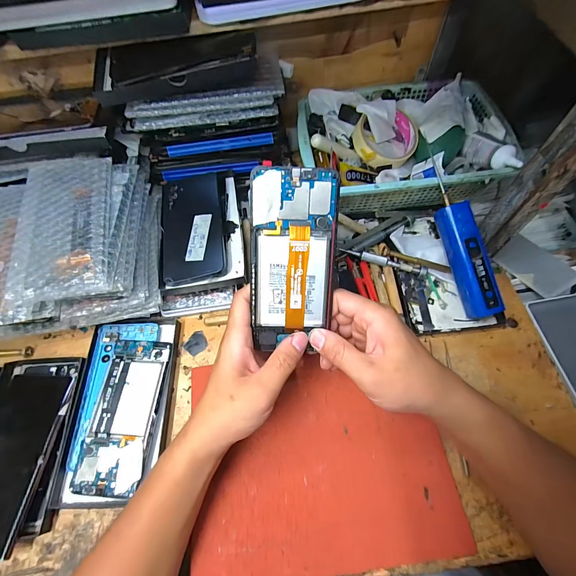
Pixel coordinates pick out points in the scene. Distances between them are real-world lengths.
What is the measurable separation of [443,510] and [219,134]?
48.0cm

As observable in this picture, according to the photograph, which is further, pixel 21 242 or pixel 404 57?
pixel 404 57

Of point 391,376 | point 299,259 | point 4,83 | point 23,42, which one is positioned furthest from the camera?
point 4,83

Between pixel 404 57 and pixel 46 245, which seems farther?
pixel 404 57

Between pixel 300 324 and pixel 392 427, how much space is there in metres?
0.15

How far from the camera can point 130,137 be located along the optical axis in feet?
1.37

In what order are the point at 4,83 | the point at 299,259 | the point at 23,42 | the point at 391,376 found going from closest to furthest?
the point at 391,376 → the point at 299,259 → the point at 23,42 → the point at 4,83

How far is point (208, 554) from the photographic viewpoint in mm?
278

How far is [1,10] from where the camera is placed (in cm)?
27.7

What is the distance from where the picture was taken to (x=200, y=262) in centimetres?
37.2

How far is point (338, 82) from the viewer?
434 millimetres

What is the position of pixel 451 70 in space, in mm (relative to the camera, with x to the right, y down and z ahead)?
(395, -524, 741)

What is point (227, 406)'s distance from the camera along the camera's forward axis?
0.814ft

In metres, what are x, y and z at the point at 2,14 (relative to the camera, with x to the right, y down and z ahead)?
(-0.260, -0.248, 0.279)

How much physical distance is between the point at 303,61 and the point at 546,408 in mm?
499

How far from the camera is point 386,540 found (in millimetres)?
278

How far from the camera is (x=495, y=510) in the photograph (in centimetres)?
28.5

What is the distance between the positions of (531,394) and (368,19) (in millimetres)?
468

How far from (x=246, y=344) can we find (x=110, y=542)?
180 mm

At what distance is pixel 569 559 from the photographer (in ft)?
0.78

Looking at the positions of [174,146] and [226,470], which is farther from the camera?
[174,146]

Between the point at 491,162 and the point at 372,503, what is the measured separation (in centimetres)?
40.7

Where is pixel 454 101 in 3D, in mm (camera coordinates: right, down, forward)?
(230, -258, 425)
